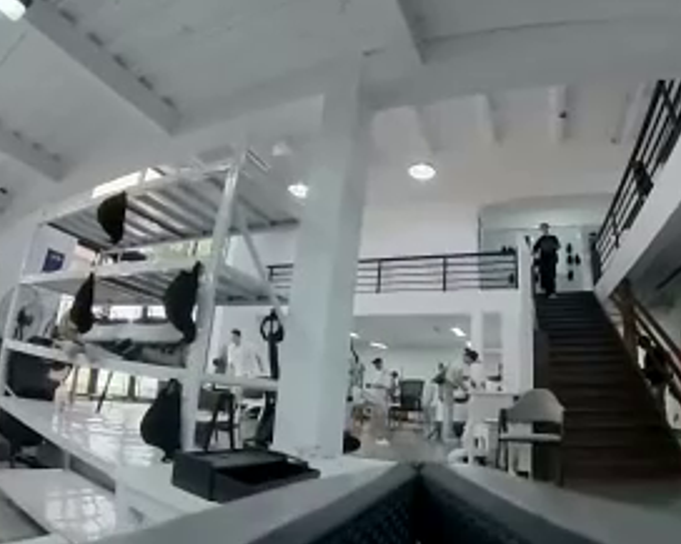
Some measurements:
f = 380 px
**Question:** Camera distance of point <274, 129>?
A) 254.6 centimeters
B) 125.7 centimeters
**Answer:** A)

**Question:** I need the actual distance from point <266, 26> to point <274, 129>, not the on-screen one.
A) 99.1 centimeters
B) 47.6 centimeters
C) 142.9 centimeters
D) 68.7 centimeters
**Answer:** D)

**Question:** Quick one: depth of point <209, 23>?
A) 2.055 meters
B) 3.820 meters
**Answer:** A)

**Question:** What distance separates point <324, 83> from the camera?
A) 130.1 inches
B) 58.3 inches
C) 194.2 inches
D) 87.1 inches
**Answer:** D)

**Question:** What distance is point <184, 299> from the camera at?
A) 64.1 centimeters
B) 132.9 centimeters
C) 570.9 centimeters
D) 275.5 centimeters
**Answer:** B)

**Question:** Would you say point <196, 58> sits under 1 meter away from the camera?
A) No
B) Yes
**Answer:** A)

